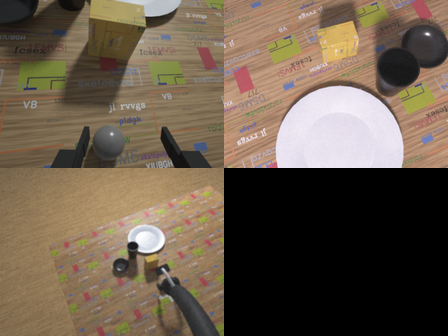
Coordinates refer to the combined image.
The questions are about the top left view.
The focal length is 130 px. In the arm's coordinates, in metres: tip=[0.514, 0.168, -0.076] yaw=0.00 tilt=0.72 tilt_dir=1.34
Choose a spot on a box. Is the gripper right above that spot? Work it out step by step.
Box: pixel (114, 28)
Where the gripper would land if lowered straight down: (121, 133)
Gap right in the picture ≈ -0.016 m
Gap up in the picture ≈ 0.125 m
Picture right, in the arm's axes = (cos(yaw), sin(yaw)) = (cos(0.00), sin(0.00)) = (1.000, 0.000)
Picture up, in the arm's axes = (-sin(yaw), cos(yaw)) = (0.000, 1.000)
Move = gap right × picture right + gap up × picture up = -0.016 × (1.000, 0.000) + 0.125 × (0.000, 1.000) = (-0.016, 0.125) m
Target = tip + move = (0.514, 0.168) + (-0.016, 0.125) = (0.498, 0.293) m
Length of the move = √((-0.016)² + 0.125²) = 0.126 m
Lined up (within 0.02 m)? 0.126 ≥ 0.02, so no
